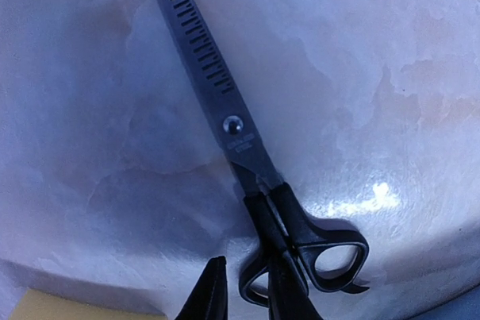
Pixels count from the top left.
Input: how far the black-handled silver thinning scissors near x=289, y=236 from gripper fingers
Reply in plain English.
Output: Distance from the fingertips to the black-handled silver thinning scissors near x=289, y=236: 0.020 m.
